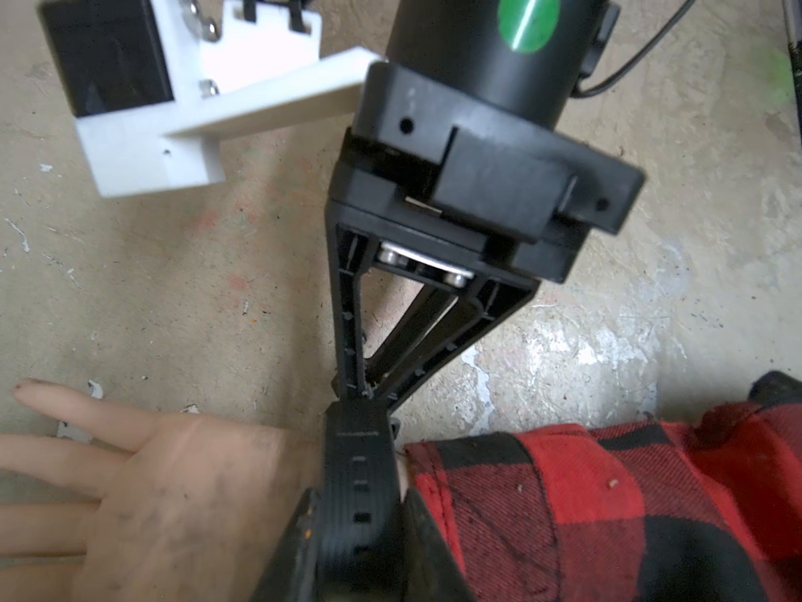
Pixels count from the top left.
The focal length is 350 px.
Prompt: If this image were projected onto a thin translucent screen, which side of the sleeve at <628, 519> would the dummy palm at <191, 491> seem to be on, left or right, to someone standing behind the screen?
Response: Right.

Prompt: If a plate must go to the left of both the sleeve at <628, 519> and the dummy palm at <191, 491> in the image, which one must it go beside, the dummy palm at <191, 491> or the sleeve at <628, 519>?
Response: The dummy palm.

